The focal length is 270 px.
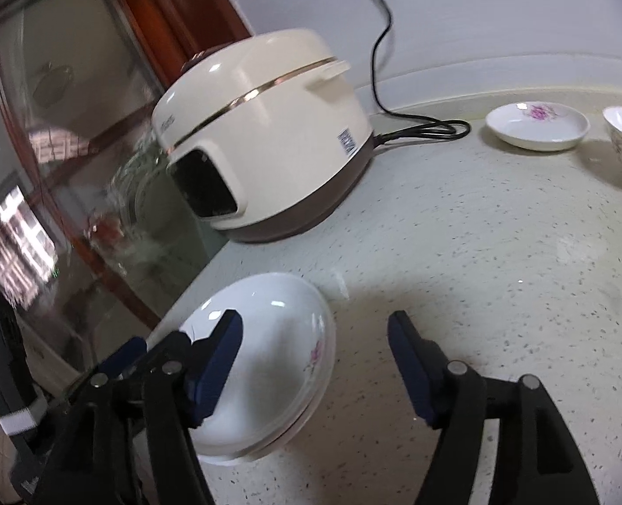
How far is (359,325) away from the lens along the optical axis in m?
0.176

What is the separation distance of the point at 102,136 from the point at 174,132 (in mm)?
252

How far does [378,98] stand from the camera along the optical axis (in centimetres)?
39.9

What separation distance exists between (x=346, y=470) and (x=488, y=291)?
0.134 m

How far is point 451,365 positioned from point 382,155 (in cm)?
35.1

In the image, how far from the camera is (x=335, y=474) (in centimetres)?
10.5

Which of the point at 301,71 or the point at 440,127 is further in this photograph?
the point at 440,127

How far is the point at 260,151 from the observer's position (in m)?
0.242

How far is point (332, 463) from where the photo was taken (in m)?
0.111

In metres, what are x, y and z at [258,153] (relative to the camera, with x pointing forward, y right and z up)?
(0.243, -0.050, 0.095)

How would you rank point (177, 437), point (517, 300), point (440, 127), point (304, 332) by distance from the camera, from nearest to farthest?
point (177, 437)
point (517, 300)
point (304, 332)
point (440, 127)

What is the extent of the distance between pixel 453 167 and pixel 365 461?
28.6cm

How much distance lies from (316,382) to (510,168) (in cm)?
26.5

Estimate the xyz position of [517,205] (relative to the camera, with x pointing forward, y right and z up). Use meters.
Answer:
(0.175, 0.173, 0.039)

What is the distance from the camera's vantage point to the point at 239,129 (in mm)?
229

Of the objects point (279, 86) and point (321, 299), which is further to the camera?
point (279, 86)

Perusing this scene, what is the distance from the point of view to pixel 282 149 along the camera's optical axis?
24.7cm

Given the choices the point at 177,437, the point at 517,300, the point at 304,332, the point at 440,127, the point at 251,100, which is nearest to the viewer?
the point at 177,437

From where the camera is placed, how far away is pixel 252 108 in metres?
0.222

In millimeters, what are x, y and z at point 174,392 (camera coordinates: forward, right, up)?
(66, -41, -42)

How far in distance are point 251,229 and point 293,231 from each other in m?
0.049

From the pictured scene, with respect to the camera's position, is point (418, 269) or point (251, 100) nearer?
point (418, 269)

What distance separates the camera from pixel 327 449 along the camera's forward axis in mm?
118
